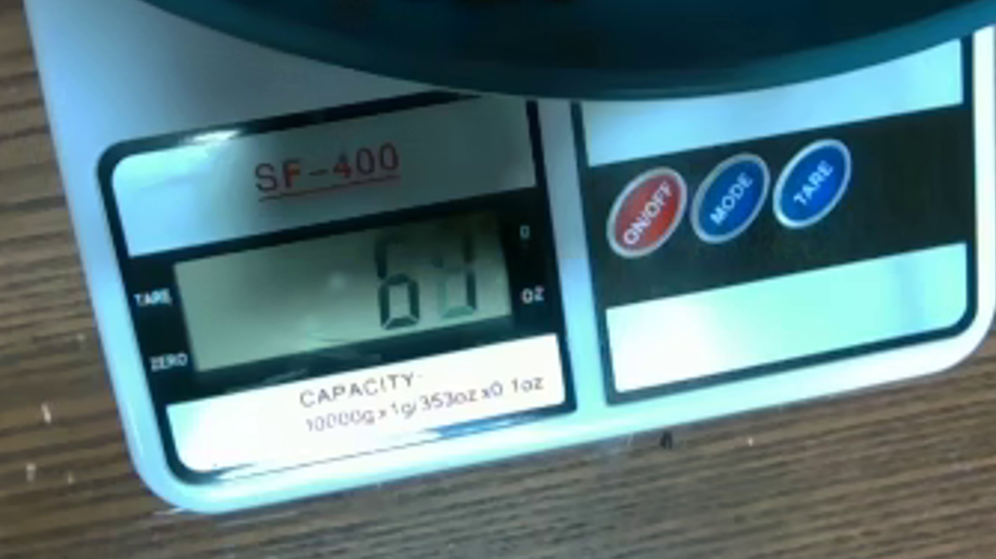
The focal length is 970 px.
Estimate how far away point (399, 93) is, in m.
0.15
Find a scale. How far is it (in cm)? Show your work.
Location: (426, 278)
Opposite edges: (74, 224), (995, 306)
Span in pixels = sqrt((995 - 74)^2 + (306 - 224)^2) = 925 px
Physical span: about 15.6 cm
Depth = focal length * physical span / span in pixels = 970 * 15.6 / 925 = 16.4 cm
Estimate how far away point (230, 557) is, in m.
0.18
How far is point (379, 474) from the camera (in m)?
0.16
